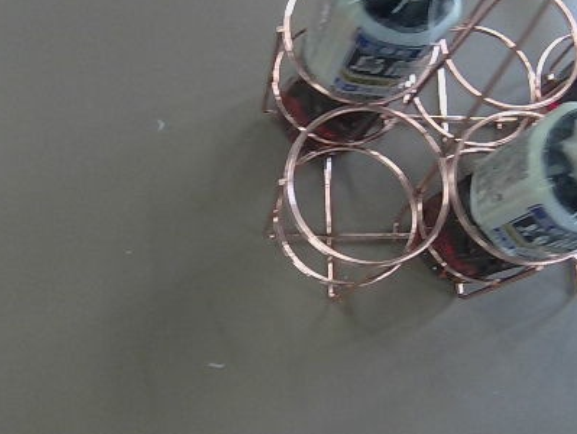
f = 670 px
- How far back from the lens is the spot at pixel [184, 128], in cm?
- The camera is separated from the spot at pixel [184, 128] by 45.8cm.
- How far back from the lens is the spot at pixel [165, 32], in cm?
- The camera is separated from the spot at pixel [165, 32] by 47.6cm.
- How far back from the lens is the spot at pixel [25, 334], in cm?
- The camera is separated from the spot at pixel [25, 334] by 40.9cm.
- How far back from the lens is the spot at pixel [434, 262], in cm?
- The camera is separated from the spot at pixel [434, 262] by 43.9cm.
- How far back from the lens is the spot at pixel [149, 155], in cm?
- The camera is separated from the spot at pixel [149, 155] by 44.9cm.
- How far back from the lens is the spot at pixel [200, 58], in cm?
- The camera is separated from the spot at pixel [200, 58] by 47.3cm.
